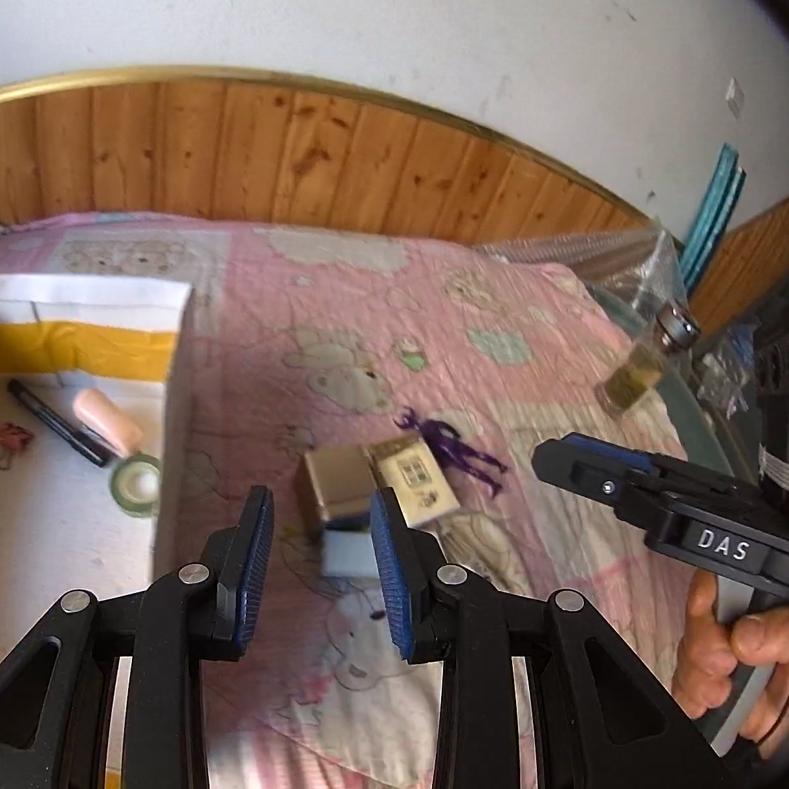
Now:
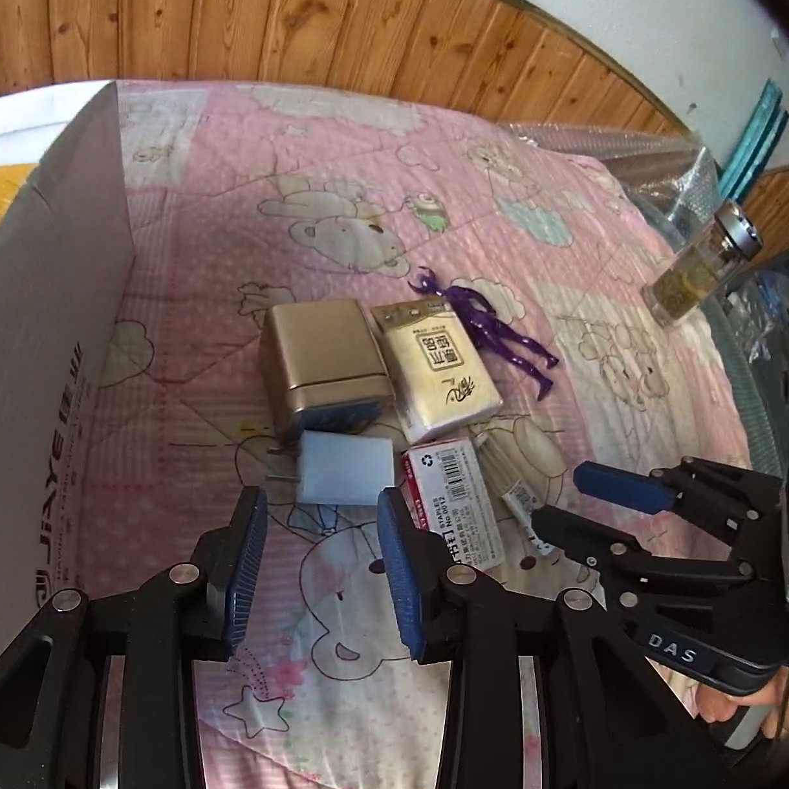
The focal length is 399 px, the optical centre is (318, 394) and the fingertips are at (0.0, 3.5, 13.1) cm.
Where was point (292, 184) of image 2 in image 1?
[306, 337]
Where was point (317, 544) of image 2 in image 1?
[336, 602]
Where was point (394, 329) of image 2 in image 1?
[383, 460]
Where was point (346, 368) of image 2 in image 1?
[353, 491]
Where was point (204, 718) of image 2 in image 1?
[262, 718]
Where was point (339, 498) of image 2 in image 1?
[349, 572]
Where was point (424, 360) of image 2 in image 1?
[404, 481]
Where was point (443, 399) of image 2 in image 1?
[417, 506]
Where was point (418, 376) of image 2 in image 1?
[399, 491]
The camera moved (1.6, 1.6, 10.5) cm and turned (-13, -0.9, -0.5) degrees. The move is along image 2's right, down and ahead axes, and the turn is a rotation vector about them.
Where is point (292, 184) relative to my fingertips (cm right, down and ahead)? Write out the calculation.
In image 1: (306, 337)
Lens distortion: too large to triangulate
Depth by eye: about 29.1 cm
Right of the camera: about -2.1 cm
Down from the camera: about -17.0 cm
Offset = (right, down, depth) - fingertips = (-2.1, -17.0, 29.1) - (0.0, 3.5, 13.1) = (-2.1, -20.5, 16.0) cm
If I closed now, would that point be between the fingertips? no
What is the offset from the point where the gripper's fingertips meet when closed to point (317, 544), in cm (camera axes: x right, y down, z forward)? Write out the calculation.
In image 1: (336, 602)
Lens distortion: too large to triangulate
Depth by eye: about 17.4 cm
Right of the camera: about 0.0 cm
Down from the camera: about 6.9 cm
Offset = (right, down, depth) - fingertips = (0.0, 6.9, 17.4) - (0.0, 3.5, 13.1) = (0.0, 3.4, 4.3) cm
If I closed now, would that point be between the fingertips? no
